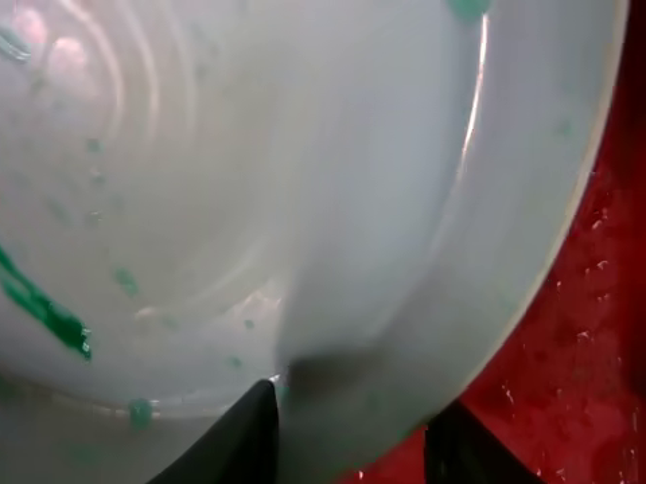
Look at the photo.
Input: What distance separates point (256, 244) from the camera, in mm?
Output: 96 mm
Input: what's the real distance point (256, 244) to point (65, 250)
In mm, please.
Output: 44 mm
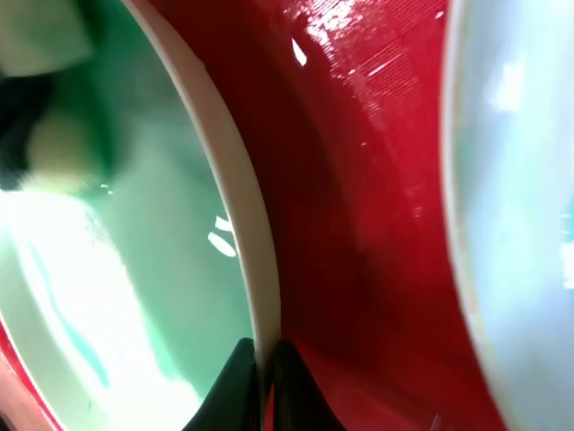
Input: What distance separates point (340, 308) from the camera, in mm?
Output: 93 mm
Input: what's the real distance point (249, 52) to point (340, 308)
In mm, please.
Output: 64 mm
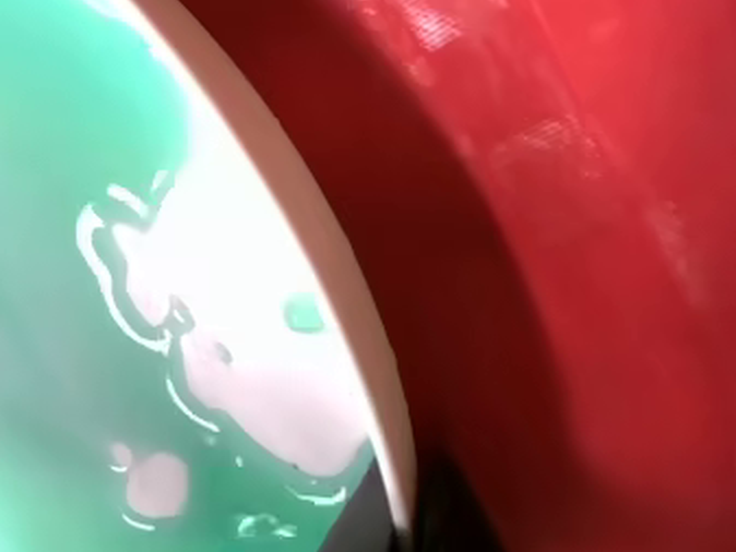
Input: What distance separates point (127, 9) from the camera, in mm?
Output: 86 mm
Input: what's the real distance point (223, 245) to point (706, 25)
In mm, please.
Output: 65 mm
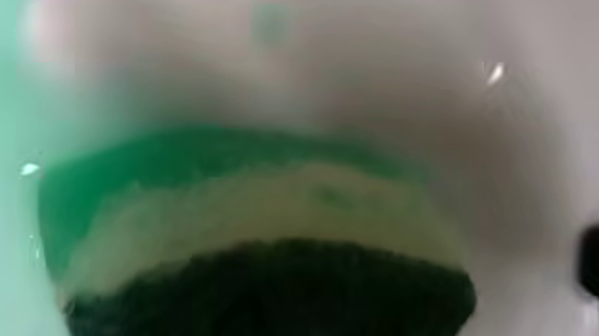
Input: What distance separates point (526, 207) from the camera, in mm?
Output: 119 mm
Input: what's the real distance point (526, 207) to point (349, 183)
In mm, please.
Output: 43 mm
